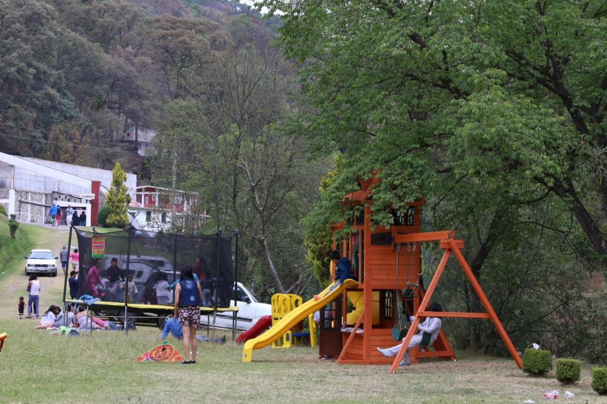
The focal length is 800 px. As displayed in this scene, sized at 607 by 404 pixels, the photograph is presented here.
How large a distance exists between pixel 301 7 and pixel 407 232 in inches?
211

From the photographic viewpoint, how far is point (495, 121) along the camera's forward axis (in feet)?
42.5

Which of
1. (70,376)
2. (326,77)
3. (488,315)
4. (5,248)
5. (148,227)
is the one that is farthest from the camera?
(5,248)

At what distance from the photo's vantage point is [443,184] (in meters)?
15.9

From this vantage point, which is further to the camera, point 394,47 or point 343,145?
point 343,145

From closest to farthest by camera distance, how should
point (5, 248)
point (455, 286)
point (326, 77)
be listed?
point (326, 77) < point (455, 286) < point (5, 248)

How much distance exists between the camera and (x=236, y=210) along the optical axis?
27.1 metres

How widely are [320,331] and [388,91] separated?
4.98m

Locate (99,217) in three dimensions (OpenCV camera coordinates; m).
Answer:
(-15.39, 1.16, 60.07)

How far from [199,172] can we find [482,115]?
1637 cm

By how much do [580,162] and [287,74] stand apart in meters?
17.6

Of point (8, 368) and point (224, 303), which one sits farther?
point (224, 303)

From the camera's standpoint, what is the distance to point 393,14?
15.6m

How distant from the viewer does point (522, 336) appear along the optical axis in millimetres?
19638

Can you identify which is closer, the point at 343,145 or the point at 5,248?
the point at 343,145

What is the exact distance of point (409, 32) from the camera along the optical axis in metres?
14.3

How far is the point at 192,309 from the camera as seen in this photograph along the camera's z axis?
1358 centimetres

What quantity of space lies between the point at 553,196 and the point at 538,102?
2.80 metres

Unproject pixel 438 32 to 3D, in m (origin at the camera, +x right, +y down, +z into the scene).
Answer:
(2.43, -3.06, 14.39)

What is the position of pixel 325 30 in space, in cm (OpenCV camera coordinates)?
(45, -347, 1618)

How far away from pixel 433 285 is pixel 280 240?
48.5ft

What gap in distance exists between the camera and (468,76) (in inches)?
560

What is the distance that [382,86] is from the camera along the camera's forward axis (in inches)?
612
